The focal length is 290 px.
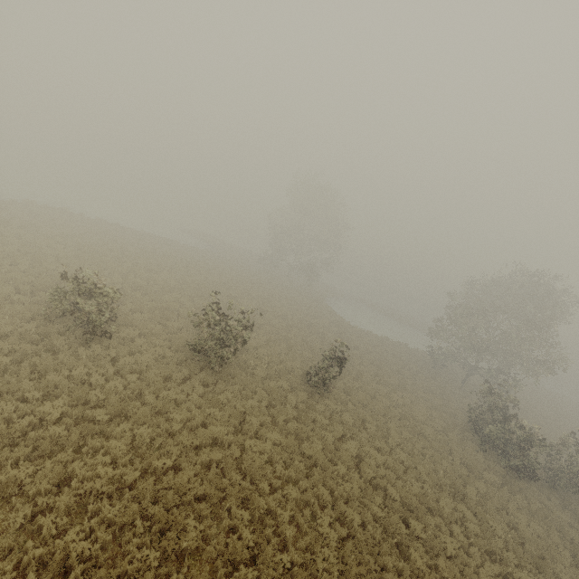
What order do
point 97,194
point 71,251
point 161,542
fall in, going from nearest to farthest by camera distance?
point 161,542, point 71,251, point 97,194

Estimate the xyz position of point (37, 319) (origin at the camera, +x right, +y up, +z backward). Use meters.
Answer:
(-11.18, -1.35, -12.85)

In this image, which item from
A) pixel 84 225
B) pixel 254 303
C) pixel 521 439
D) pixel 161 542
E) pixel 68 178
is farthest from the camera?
pixel 68 178

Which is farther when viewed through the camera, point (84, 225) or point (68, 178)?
point (68, 178)

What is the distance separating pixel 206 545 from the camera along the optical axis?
25.1 feet

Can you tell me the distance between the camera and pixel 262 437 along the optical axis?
12078 mm

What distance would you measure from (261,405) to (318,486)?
4729 mm

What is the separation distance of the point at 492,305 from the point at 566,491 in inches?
742

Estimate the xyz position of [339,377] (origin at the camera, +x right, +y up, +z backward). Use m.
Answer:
(3.51, -6.17, -20.25)

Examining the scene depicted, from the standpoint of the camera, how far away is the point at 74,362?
11.0 m

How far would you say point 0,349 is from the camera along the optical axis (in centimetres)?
1036

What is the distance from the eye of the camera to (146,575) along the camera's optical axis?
6.27 m

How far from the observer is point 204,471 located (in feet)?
31.6

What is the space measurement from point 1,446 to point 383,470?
13.3m

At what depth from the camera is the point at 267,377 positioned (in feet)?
55.2

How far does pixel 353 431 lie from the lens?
50.0 feet

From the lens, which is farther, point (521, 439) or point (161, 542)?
point (521, 439)

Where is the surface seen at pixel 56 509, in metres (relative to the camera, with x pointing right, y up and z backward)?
(-5.50, -5.20, -6.84)

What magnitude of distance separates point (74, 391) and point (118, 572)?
19.5 ft

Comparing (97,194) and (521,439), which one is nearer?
(521,439)

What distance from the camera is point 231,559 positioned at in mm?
7309
